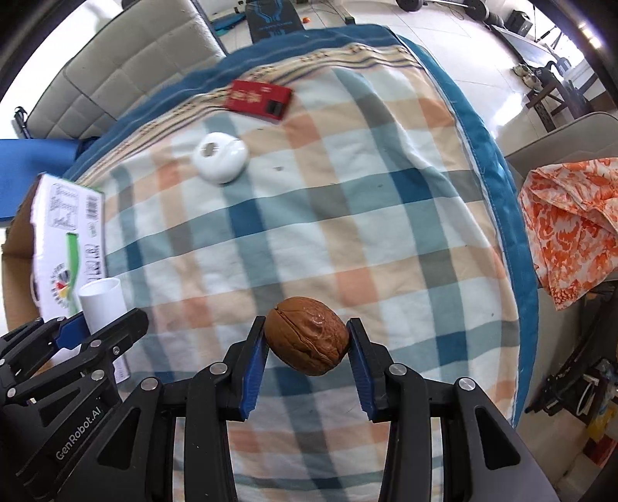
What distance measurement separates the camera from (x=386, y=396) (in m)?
0.063

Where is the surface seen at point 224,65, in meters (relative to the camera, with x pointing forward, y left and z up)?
(0.189, 0.092, 0.223)

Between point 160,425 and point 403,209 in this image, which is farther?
point 403,209

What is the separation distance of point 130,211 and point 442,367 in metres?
0.364

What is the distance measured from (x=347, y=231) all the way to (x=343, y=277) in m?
0.038

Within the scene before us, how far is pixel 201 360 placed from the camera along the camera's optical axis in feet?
0.669

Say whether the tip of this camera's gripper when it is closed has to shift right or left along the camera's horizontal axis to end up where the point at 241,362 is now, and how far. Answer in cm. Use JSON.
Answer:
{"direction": "left", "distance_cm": 2.4}

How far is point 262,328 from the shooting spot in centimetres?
10.6

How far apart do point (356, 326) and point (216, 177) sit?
0.559 feet

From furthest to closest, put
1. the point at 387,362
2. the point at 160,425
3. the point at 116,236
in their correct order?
the point at 116,236 → the point at 387,362 → the point at 160,425

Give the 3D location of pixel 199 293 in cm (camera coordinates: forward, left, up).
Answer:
(20.5, 9.9, -2.9)

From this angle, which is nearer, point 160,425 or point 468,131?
point 160,425

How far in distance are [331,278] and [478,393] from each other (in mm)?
145

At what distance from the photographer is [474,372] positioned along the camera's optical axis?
0.544ft

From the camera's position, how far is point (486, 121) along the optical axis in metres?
0.164

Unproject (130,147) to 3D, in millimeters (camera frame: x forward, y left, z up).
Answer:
(217, 225, 147)

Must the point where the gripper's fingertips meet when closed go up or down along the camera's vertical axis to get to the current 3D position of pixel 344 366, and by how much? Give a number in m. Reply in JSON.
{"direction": "down", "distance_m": 0.052}

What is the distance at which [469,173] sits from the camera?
165 mm

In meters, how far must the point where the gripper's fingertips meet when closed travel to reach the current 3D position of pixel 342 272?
0.072

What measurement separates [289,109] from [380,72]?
3.76 inches

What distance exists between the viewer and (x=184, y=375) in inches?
8.10

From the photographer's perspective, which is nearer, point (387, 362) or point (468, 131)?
point (387, 362)

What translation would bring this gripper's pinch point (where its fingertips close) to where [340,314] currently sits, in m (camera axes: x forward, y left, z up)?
(0.059, -0.027, -0.005)

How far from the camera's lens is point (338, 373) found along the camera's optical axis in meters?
0.188

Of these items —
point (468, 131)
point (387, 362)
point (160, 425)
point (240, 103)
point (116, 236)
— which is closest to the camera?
point (160, 425)

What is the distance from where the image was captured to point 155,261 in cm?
21.3
